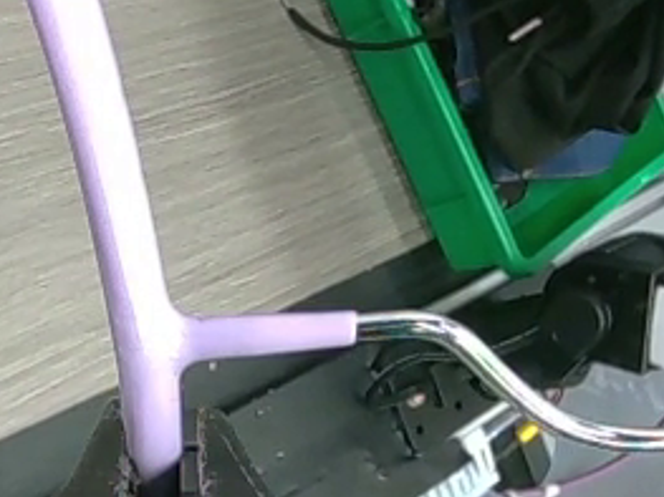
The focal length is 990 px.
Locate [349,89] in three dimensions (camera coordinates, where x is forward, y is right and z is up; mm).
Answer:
(660, 10, 103)

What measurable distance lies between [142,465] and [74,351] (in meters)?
0.389

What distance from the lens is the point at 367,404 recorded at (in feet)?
1.999

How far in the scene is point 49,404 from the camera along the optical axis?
473mm

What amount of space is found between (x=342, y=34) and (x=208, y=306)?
0.218 meters

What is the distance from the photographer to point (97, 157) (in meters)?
0.098

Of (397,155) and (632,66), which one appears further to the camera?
(397,155)

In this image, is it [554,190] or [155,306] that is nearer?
[155,306]

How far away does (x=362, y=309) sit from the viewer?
24.92 inches

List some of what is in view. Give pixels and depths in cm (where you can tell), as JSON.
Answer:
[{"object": "bare lilac hanger", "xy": [66, 26]}, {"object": "green bin", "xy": [402, 132], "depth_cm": 65.9}]

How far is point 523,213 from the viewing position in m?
0.714

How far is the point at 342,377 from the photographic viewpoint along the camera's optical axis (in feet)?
1.976

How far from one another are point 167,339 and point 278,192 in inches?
19.46

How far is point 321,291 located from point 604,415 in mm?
277

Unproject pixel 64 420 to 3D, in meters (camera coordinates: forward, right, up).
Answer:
(0.481, -0.134, -0.086)

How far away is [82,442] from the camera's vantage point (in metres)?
0.485

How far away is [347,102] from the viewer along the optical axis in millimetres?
657

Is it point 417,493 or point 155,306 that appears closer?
point 155,306
